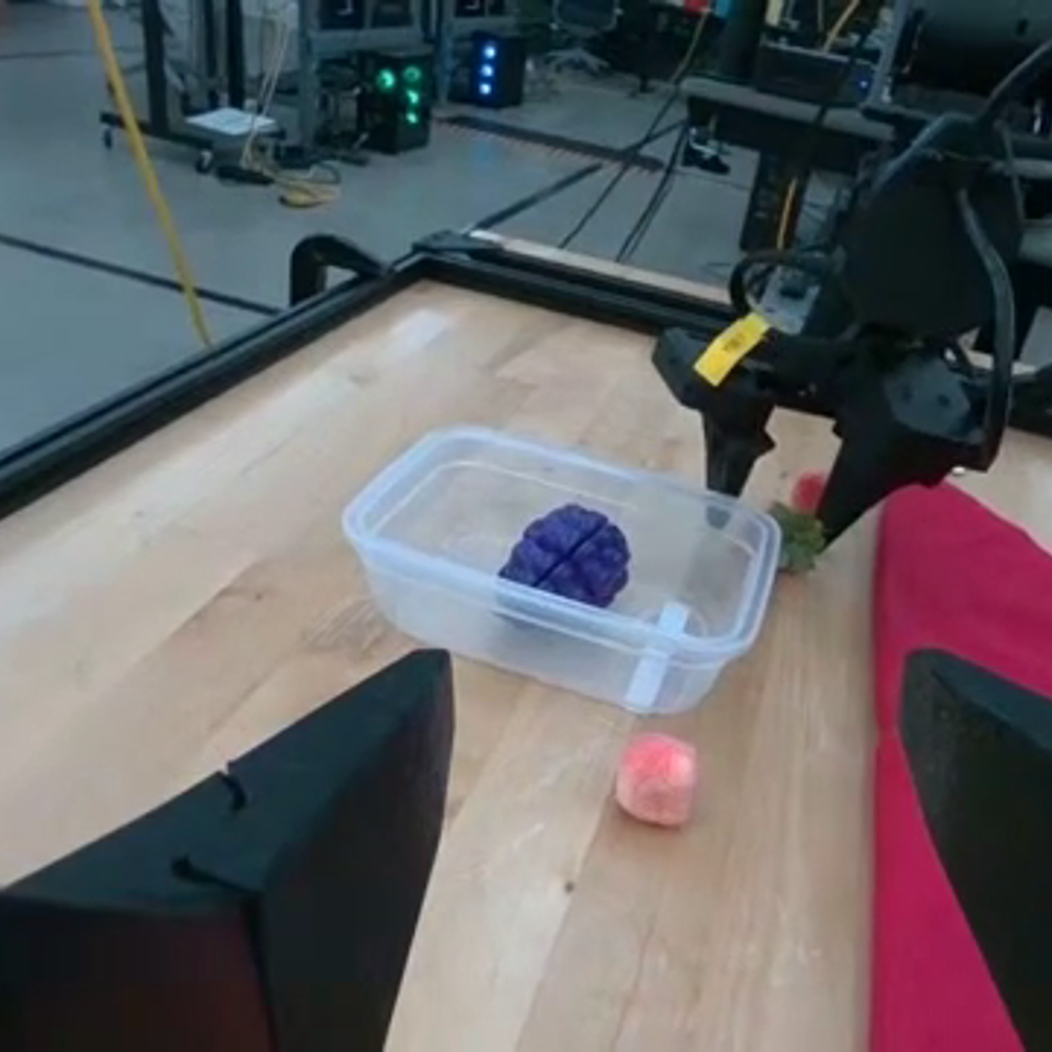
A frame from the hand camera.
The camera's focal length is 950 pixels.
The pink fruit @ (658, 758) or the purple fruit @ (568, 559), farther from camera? the purple fruit
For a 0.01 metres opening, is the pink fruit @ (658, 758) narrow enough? no
